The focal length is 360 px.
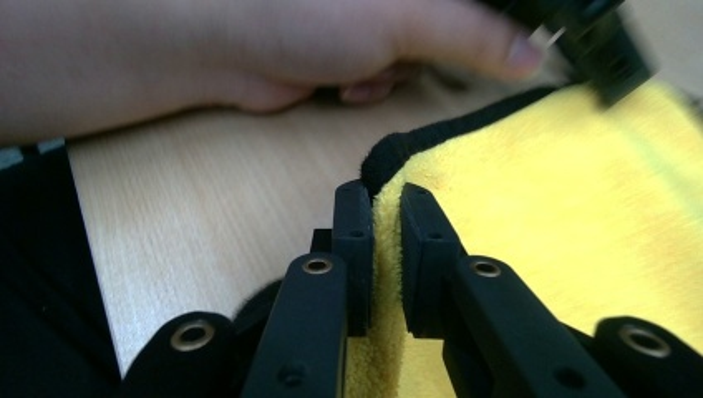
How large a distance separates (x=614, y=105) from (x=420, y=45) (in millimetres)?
109

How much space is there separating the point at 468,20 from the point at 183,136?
0.131 metres

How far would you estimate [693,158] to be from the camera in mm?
168

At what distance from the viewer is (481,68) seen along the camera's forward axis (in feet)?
0.531

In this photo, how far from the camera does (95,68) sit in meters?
0.129

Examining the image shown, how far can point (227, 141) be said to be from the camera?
161mm

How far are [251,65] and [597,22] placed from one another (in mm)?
146

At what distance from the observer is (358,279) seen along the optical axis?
7.7 cm

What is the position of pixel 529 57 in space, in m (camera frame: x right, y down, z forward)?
(0.080, -0.063, 0.159)

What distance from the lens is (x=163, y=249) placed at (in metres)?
0.130

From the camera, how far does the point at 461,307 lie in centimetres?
6.6

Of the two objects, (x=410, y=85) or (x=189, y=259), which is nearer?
(x=189, y=259)

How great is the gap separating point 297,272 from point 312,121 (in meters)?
0.117

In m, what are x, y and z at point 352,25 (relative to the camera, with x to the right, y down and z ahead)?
(0.001, -0.064, 0.133)

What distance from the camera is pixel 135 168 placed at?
148 mm

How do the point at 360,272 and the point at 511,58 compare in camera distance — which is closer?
the point at 360,272

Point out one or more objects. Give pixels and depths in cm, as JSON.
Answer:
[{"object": "yellow cloth", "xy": [531, 216], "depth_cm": 13.3}]

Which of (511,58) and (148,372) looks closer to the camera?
(148,372)
